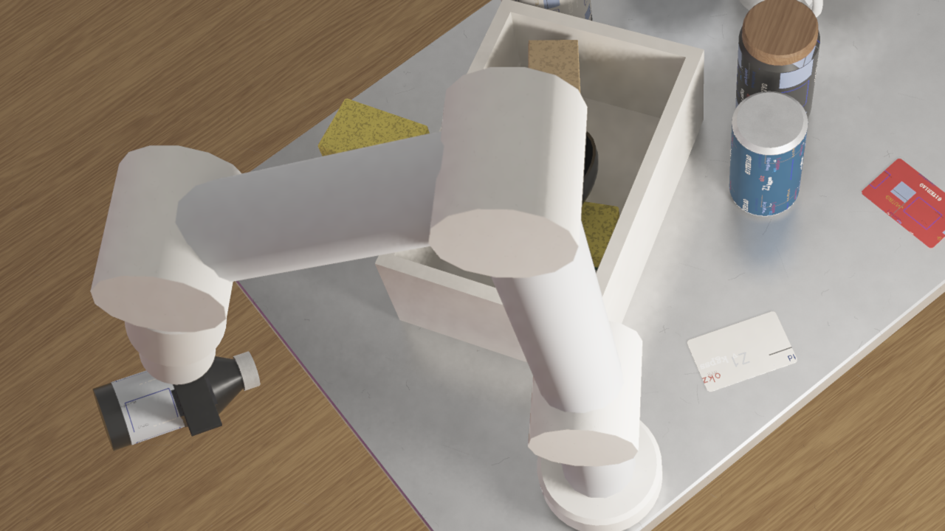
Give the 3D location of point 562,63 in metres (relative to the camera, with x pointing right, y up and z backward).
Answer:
(0.083, 0.188, -1.319)

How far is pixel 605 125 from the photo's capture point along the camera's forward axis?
4.662 feet

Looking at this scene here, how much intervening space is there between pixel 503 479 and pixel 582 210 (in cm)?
26.4

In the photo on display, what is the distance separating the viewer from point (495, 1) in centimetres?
151.2

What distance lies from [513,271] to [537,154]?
79 mm

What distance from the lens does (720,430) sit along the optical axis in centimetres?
126.6

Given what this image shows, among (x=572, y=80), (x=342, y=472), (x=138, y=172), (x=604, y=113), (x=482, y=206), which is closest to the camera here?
(x=482, y=206)

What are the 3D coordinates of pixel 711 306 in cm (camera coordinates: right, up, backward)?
(22.1, -3.8, -132.0)

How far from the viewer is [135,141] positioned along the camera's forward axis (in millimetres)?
2426

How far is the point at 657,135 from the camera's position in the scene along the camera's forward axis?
127.1 centimetres

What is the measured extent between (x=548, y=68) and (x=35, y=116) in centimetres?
143.2

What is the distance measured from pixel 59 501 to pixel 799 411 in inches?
43.56

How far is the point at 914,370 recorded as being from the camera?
6.738 ft

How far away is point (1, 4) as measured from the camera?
2604mm

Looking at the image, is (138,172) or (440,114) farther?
(440,114)

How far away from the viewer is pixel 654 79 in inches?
53.45

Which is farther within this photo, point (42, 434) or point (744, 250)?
point (42, 434)
